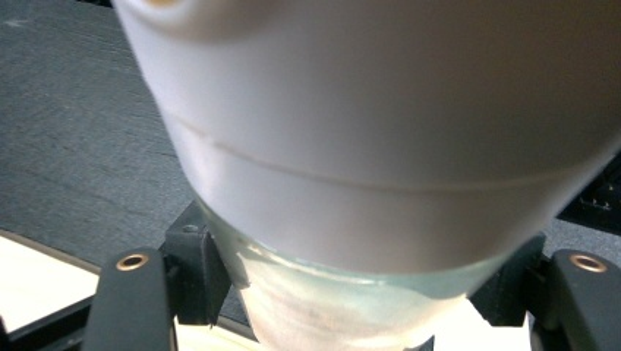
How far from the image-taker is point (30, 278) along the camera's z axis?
0.344m

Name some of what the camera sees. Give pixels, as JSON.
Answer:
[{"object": "white-capped bottle", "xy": [381, 146]}]

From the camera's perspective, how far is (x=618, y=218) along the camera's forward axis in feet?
3.872

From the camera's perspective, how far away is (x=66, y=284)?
1.117 feet
